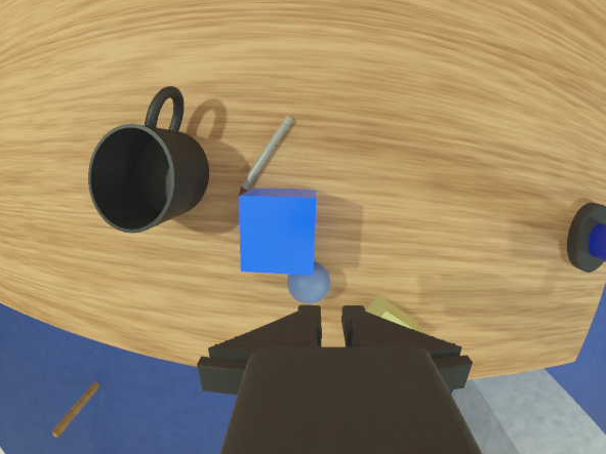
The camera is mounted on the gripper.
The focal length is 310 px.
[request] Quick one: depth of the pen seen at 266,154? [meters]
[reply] Maybe 0.266 m.
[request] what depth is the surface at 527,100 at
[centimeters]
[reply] About 24.8 cm.
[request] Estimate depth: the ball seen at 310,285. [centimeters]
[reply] Its depth is about 25.7 cm.
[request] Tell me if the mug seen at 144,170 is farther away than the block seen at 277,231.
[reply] Yes.
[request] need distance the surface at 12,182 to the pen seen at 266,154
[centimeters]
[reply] 37.4 cm or so.
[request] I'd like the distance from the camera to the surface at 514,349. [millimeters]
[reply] The camera is 313 mm from the surface at 514,349.
